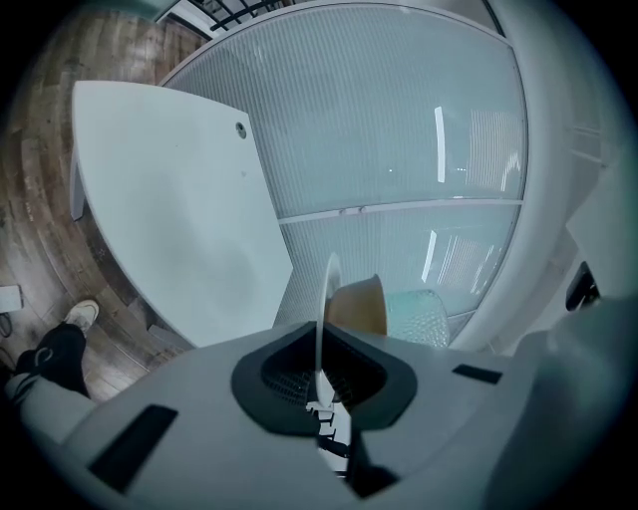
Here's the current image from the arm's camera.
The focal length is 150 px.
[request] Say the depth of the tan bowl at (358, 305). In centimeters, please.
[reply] 11.1
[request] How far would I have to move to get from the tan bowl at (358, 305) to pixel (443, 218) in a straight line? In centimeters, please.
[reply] 89.4
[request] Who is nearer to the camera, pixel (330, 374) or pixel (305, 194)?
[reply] pixel (330, 374)
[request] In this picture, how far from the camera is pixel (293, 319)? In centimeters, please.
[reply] 123.6
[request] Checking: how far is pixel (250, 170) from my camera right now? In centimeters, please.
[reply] 48.9
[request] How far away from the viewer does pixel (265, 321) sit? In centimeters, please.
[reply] 51.0
